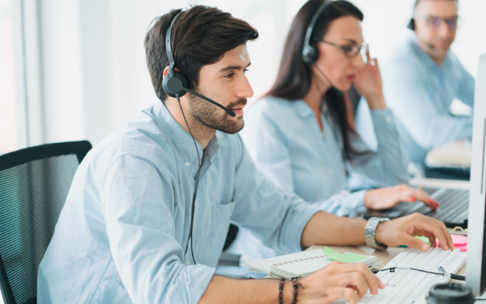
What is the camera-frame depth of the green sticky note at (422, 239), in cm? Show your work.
Edge pixels: (415, 236), (430, 245)
Physical size across the line of sight: about 3.2 cm
Size in the image = sqrt((430 - 415)^2 + (245 - 236)^2) = 17 px
Focal length: about 1200 px
Distance from the camera = focal length * physical size / size in the image = 1200 * 3.2 / 17 = 225.9 cm
